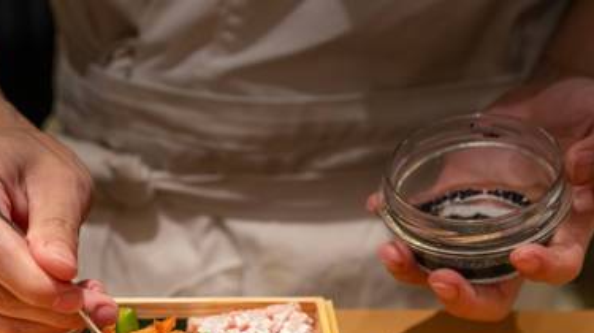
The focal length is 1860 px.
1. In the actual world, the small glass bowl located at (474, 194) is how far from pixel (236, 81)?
about 17 centimetres
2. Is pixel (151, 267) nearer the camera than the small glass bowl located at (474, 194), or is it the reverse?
the small glass bowl located at (474, 194)
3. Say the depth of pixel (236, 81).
about 103 centimetres
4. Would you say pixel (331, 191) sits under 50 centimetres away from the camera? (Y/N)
N
